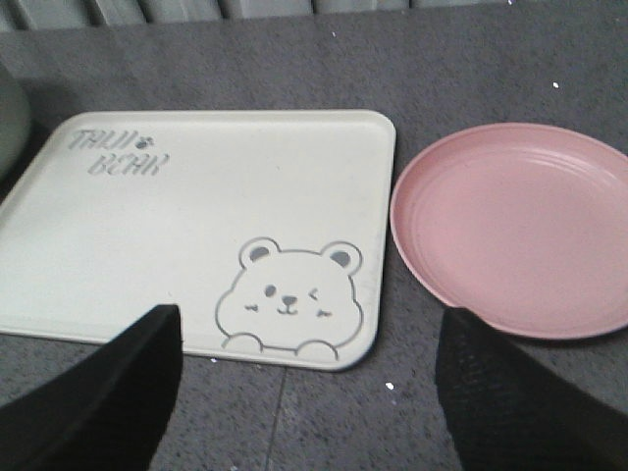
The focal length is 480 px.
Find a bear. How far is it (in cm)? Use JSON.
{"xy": [290, 301], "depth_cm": 37.6}
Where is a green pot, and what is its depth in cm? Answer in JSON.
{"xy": [14, 103], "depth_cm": 52.1}
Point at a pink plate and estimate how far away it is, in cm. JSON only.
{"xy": [508, 213], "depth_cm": 39.7}
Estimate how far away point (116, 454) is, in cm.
8.3
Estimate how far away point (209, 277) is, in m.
0.404
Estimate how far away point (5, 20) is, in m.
0.762
